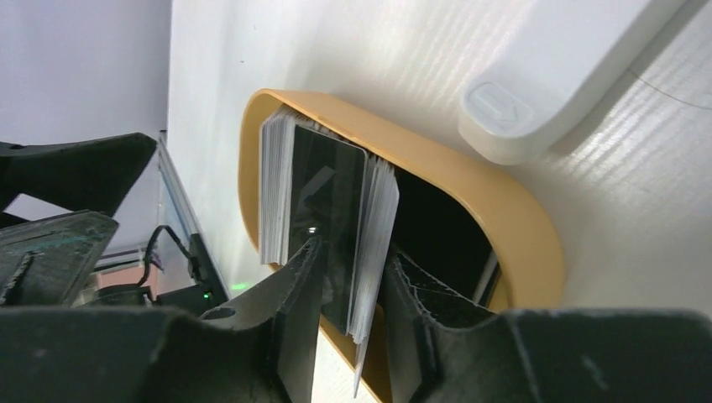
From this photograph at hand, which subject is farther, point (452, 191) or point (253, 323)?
point (452, 191)

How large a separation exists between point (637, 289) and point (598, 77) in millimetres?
65

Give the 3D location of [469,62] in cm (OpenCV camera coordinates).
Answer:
(4.6, -5.6, 14.3)

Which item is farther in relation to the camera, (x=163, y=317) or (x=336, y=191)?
(x=336, y=191)

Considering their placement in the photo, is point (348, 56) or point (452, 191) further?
point (348, 56)

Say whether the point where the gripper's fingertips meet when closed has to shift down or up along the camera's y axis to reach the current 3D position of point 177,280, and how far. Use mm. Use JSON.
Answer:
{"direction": "down", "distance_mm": 118}

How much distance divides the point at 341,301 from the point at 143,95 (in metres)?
0.532

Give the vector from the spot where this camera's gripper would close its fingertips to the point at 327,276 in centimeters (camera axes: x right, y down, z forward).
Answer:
(-1.0, 1.6, 1.0)

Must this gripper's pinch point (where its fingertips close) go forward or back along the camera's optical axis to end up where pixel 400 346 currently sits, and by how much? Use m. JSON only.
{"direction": "back", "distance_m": 0.055}

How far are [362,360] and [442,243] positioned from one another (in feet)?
0.194

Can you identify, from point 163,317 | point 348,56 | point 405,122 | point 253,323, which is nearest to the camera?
point 163,317

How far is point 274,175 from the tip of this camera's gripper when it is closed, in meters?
0.057

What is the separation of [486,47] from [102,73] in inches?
21.24

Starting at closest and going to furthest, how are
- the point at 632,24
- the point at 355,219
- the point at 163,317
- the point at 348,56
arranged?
the point at 163,317 < the point at 632,24 < the point at 355,219 < the point at 348,56

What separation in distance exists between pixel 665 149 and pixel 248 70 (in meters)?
0.283

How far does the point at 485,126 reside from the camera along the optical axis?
110 millimetres

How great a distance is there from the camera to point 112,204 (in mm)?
240

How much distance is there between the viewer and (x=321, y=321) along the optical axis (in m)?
0.174

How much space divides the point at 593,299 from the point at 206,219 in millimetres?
435

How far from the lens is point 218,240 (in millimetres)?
433

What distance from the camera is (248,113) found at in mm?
213

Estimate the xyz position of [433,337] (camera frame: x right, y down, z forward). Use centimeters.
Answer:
(1.3, 2.1, 5.7)

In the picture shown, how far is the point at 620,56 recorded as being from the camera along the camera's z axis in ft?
0.312

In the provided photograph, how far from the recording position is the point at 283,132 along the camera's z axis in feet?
0.567

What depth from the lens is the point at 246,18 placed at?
11.47 inches

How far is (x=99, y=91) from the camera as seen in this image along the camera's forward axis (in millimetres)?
502

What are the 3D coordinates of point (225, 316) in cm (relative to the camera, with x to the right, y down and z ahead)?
(-2.5, 2.2, 7.0)
